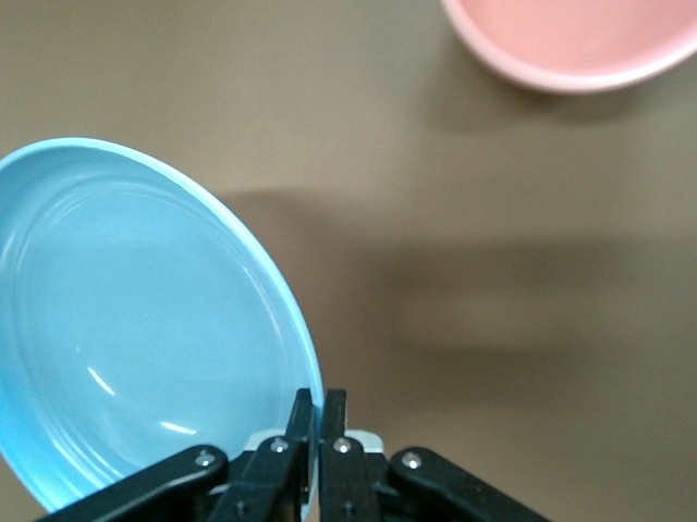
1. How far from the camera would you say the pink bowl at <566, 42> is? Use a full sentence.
From the lens, the pink bowl at <566, 42> is about 21.4 cm away.
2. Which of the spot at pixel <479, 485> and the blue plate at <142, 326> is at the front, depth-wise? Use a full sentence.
The spot at pixel <479, 485> and the blue plate at <142, 326> differ in depth, and the closer of them is the spot at pixel <479, 485>.
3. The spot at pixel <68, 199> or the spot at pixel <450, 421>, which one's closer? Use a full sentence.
Of the spot at pixel <450, 421> and the spot at pixel <68, 199>, nearest the camera position is the spot at pixel <68, 199>.
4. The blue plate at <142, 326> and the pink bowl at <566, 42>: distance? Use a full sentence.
distance from the blue plate at <142, 326> to the pink bowl at <566, 42> is roughly 24.7 cm
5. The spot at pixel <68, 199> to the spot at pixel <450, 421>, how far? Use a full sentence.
As the crow flies, the spot at pixel <68, 199> to the spot at pixel <450, 421> is 24.2 cm.
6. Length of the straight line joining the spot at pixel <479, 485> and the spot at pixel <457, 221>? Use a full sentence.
distance from the spot at pixel <479, 485> to the spot at pixel <457, 221> is roughly 17.4 cm
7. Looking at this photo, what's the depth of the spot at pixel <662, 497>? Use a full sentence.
The estimated depth of the spot at pixel <662, 497> from the camera is 25.4 cm.
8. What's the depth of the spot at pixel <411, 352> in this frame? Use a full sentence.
From the lens, the spot at pixel <411, 352> is about 26.9 cm away.
